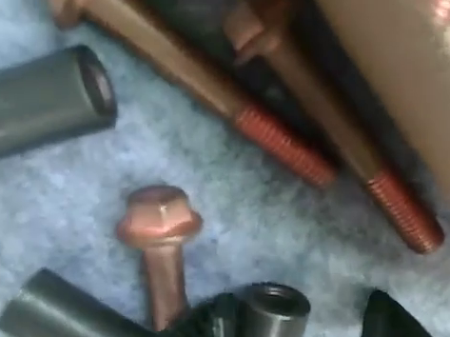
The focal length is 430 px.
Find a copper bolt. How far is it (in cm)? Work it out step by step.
Location: (161, 222)
Opposite edges: (144, 187), (185, 291)
Size in the image = √((185 - 144)² + (291 - 187)²) = 112 px
Actual size ≈ 2.9 cm
Distance = focal length × actual size / size in the image = 430 × 2.9 / 112 = 11.1 cm
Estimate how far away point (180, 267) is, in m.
0.111
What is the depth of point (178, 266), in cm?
11.0
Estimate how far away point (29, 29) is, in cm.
9.8
